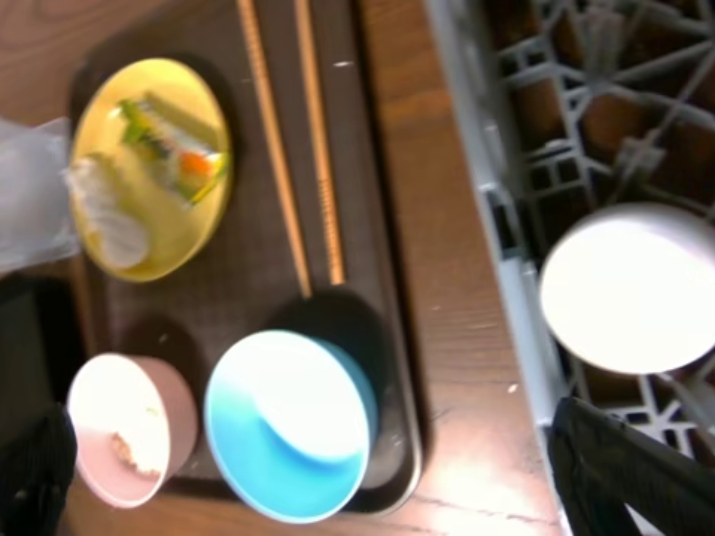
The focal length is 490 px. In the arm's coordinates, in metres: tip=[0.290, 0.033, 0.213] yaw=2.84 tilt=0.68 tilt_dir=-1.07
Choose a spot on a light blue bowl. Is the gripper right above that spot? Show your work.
Light blue bowl: pixel (288, 399)
Spot straight below the gripper: (490, 332)
Error right in the image ≈ -0.137 m
Error up in the image ≈ -0.056 m
Image right, in the arm's axes = (cos(yaw), sin(yaw)) = (cos(2.84), sin(2.84)) = (-0.955, 0.297)
Image up, in the arm's axes = (-sin(yaw), cos(yaw)) = (-0.297, -0.955)
Move = error right × image right + error up × image up = -0.137 × (-0.955, 0.297) + (-0.056) × (-0.297, -0.955) = (0.147, 0.013) m
Target = tip + move = (0.290, 0.033) + (0.147, 0.013) = (0.437, 0.046) m
Distance to move = √(0.147² + 0.013²) = 0.148 m
Lined up (within 0.02 m)? 0.148 ≥ 0.02, so no
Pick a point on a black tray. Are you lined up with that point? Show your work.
Black tray: pixel (173, 319)
Spot straight below the gripper: (490, 332)
Error right in the image ≈ -0.253 m
Error up in the image ≈ -0.003 m
Image right, in the arm's axes = (cos(yaw), sin(yaw)) = (cos(2.84), sin(2.84)) = (-0.955, 0.297)
Image up, in the arm's axes = (-sin(yaw), cos(yaw)) = (-0.297, -0.955)
Move = error right × image right + error up × image up = -0.253 × (-0.955, 0.297) + (-0.003) × (-0.297, -0.955) = (0.243, -0.072) m
Target = tip + move = (0.290, 0.033) + (0.243, -0.072) = (0.533, -0.039) m
Distance to move = √(0.243² + (-0.072)²) = 0.253 m
Lined up (within 0.02 m)? 0.253 ≥ 0.02, so no
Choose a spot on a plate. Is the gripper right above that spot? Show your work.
Plate: pixel (160, 81)
Spot straight below the gripper: (490, 332)
Error right in the image ≈ -0.254 m
Error up in the image ≈ 0.194 m
Image right, in the arm's axes = (cos(yaw), sin(yaw)) = (cos(2.84), sin(2.84)) = (-0.955, 0.297)
Image up, in the arm's axes = (-sin(yaw), cos(yaw)) = (-0.297, -0.955)
Move = error right × image right + error up × image up = -0.254 × (-0.955, 0.297) + 0.194 × (-0.297, -0.955) = (0.185, -0.261) m
Target = tip + move = (0.290, 0.033) + (0.185, -0.261) = (0.475, -0.228) m
Distance to move = √(0.185² + (-0.261)²) = 0.320 m
Lined up (within 0.02 m)? 0.320 ≥ 0.02, so no
